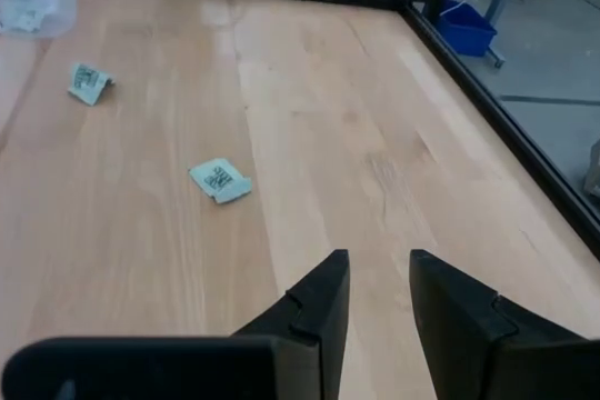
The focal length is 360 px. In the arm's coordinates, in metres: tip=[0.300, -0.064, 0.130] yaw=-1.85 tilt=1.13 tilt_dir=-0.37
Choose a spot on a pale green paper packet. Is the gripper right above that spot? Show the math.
Pale green paper packet: at (90, 79)
Going straight down, the gripper lands at: (314, 397)
Error right in the picture ≈ -0.228 m
Error up in the picture ≈ 0.247 m
Picture right, in the arm's axes = (cos(yaw), sin(yaw)) = (cos(-1.85), sin(-1.85)) = (-0.276, -0.961)
Picture up, in the arm's axes = (-sin(yaw), cos(yaw)) = (0.961, -0.276)
Move = error right × picture right + error up × picture up = -0.228 × (-0.276, -0.961) + 0.247 × (0.961, -0.276) = (0.300, 0.151) m
New position = tip + move = (0.300, -0.064) + (0.300, 0.151) = (0.600, 0.087) m
Length of the move = √(0.300² + 0.151²) = 0.336 m
Lined up (within 0.02 m)? 0.336 ≥ 0.02, so no
